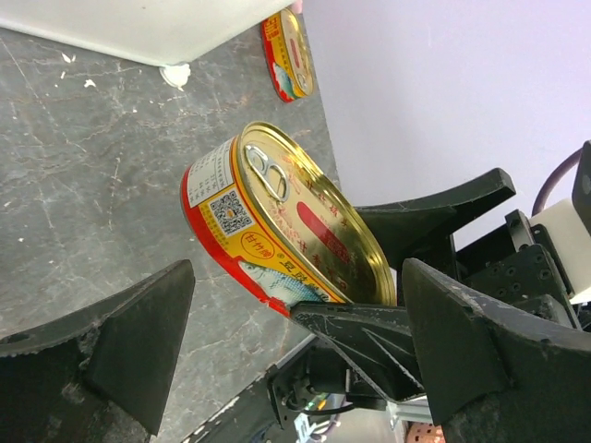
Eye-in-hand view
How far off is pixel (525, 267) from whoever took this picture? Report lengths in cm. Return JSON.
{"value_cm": 18.0}
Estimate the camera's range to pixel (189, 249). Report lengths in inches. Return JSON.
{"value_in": 15.5}
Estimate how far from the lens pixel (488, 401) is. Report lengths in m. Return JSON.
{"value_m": 0.080}
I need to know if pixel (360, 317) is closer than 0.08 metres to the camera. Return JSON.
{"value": false}
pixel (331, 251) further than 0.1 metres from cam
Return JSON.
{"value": true}
